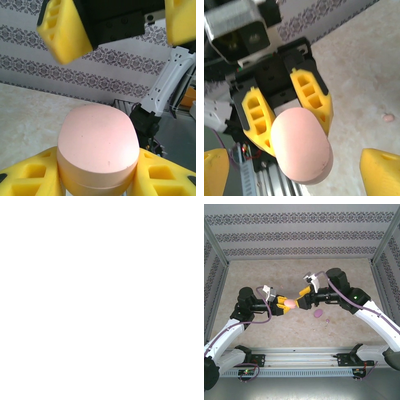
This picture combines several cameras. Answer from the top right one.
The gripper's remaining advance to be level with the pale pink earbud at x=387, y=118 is 27.8 centimeters.
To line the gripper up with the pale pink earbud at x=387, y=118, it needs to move 21.7 centimeters to the right.
